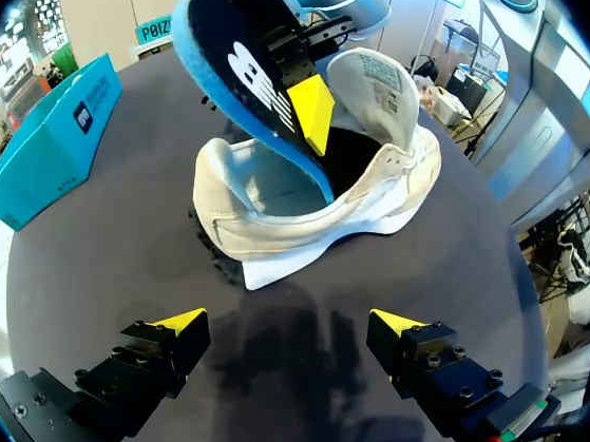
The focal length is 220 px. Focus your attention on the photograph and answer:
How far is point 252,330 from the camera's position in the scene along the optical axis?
0.17 m

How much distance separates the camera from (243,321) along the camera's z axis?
17.8 cm

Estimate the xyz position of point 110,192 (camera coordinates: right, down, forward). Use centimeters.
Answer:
(-26.2, -4.4, 23.6)

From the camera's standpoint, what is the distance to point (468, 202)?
0.26m

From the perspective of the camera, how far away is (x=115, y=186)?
24.1cm

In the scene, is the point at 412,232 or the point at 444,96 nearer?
the point at 412,232

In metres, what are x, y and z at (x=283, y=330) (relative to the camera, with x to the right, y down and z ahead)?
(-0.010, 0.095, 0.176)

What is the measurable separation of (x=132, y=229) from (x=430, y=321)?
344 mm

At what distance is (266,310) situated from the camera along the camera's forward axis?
0.603ft

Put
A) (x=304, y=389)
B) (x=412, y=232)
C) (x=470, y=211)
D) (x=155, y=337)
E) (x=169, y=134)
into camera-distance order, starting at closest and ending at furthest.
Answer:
(x=155, y=337) < (x=304, y=389) < (x=412, y=232) < (x=470, y=211) < (x=169, y=134)

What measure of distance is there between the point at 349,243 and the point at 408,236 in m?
0.07

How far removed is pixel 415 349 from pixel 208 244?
198 millimetres

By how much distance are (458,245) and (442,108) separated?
2.09 metres

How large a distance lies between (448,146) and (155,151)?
48.5cm

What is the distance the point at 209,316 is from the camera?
0.582ft

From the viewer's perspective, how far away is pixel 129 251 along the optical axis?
0.654 feet

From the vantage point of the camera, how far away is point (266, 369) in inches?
6.23

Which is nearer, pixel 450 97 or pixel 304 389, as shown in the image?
pixel 304 389

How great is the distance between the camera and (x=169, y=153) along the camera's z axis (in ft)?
0.89

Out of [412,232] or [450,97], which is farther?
[450,97]

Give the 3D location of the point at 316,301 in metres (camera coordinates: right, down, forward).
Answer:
(0.019, 0.072, 0.190)

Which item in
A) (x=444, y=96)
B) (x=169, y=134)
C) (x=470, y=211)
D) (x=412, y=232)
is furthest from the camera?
(x=444, y=96)

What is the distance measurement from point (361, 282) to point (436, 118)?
2262 millimetres
